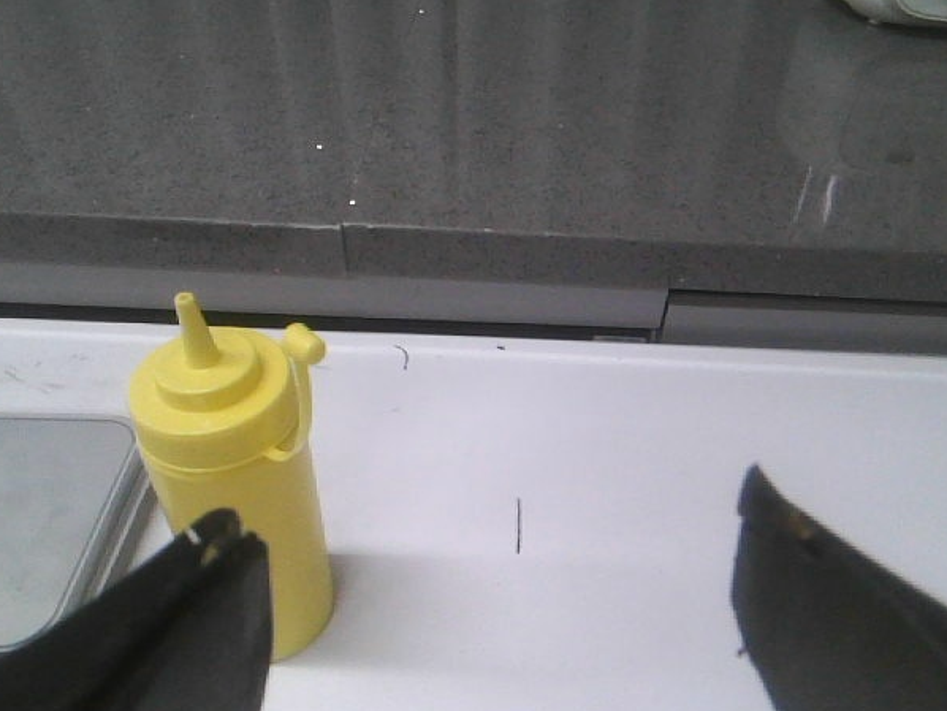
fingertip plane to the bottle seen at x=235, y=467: 0.153 m
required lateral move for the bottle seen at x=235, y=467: left
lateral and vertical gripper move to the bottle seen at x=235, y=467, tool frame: left by 0.093 m / down by 0.071 m
